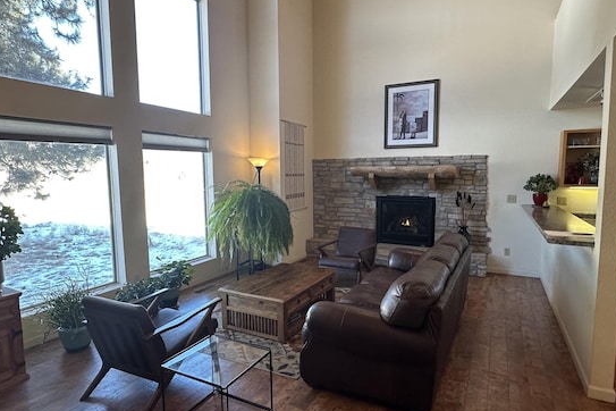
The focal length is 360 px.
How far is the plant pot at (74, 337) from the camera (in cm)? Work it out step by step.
Opposite edges: (59, 339), (90, 339)
Actual size ≈ 27.4 cm
Size in the image = 90 − 59 = 31 px
Distance = focal length × actual size / size in the image = 360 × 27.4 / 31 = 318.2 cm
